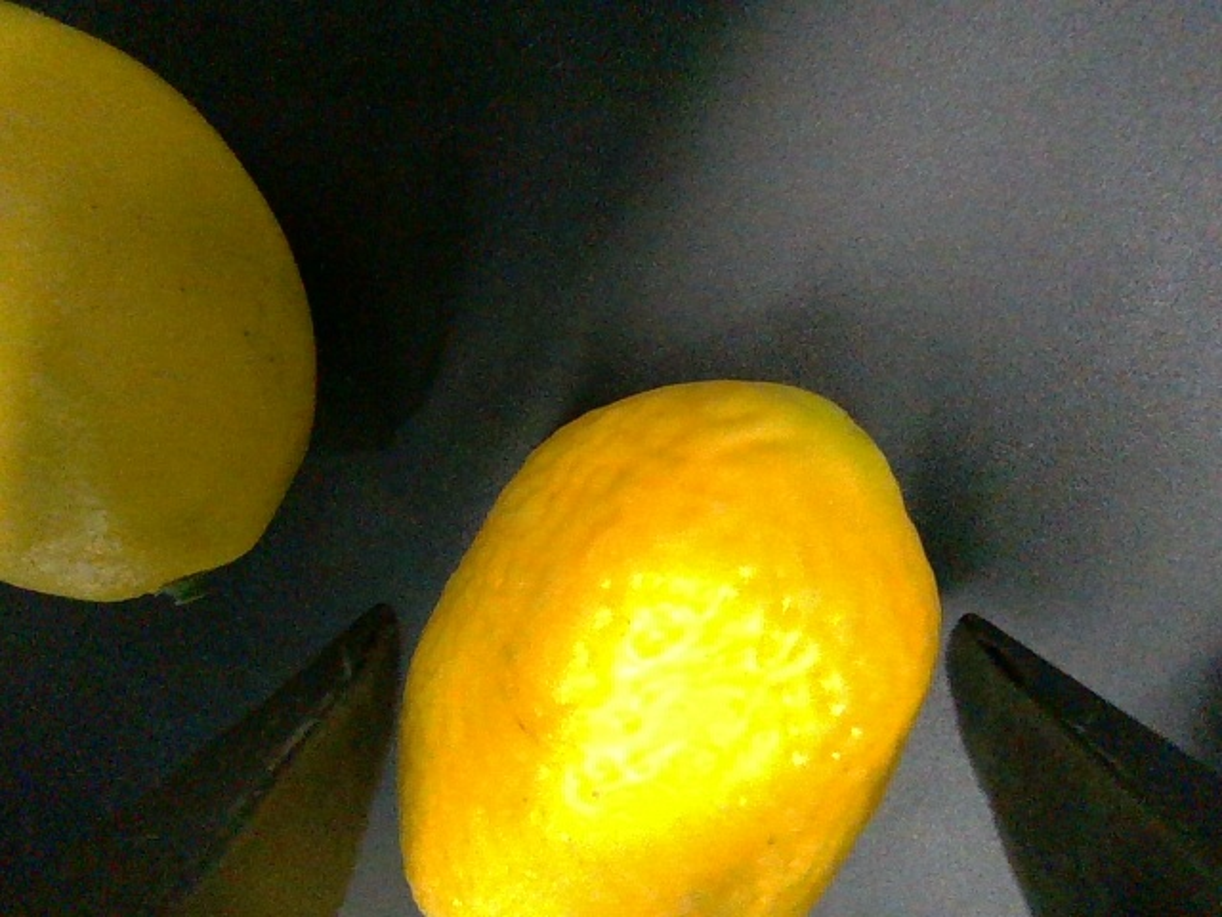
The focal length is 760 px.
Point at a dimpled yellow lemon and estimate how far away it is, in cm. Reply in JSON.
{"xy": [669, 575], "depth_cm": 6.9}
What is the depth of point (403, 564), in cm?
13.3
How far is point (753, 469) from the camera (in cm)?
7.3
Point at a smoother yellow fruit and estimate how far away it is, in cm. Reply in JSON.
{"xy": [134, 325], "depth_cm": 8.2}
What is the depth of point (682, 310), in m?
0.111
